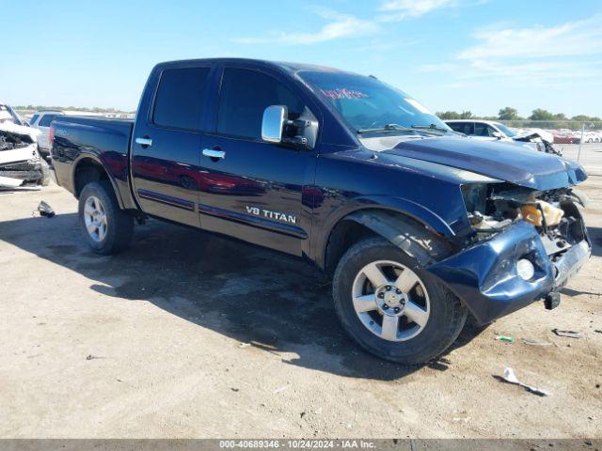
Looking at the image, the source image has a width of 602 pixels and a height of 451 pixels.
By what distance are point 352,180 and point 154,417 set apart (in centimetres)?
190

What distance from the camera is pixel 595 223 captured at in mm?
7621

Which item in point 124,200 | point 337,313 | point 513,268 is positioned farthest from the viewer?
point 124,200

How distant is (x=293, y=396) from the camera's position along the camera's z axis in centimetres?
294

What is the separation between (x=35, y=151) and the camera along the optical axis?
33.7 ft

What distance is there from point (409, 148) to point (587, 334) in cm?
201

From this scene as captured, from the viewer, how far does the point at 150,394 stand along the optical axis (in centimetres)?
295

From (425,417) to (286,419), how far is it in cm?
77

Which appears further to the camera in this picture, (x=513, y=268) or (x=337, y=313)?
(x=337, y=313)

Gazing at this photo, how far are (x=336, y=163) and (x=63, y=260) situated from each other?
3638 mm

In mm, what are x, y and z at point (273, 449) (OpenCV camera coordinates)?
(-138, 1118, 2480)

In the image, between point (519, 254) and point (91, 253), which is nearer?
point (519, 254)

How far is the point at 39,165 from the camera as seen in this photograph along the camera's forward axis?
10289 millimetres

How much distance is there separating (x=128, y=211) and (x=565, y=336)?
14.3ft

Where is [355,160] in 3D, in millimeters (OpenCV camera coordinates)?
(370, -448, 3408)

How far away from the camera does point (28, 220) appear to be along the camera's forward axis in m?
7.61

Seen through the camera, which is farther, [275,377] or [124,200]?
[124,200]

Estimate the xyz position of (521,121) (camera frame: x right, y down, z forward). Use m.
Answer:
(10.33, -4.87, 23.30)

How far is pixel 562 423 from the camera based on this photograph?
2711 mm

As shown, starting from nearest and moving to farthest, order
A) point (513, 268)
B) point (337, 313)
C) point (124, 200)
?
point (513, 268), point (337, 313), point (124, 200)

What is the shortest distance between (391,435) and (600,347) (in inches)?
78.1

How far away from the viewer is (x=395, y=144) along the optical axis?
3.58 meters

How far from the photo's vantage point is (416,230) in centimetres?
313
